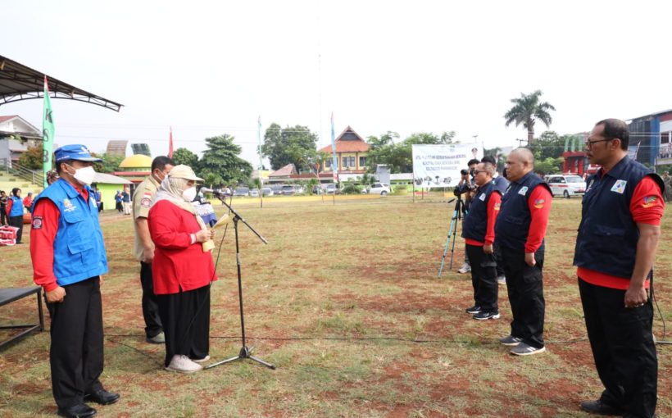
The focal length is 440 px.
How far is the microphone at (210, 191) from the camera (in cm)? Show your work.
Opposite edges: (200, 189), (222, 194)
True size across the view ≈ 20.4 cm
Size in the image = √((222 - 200)² + (194 - 189)²) = 23 px
Distance = focal length · true size / size in the image = 440 · 20.4 / 23 = 390.3 cm
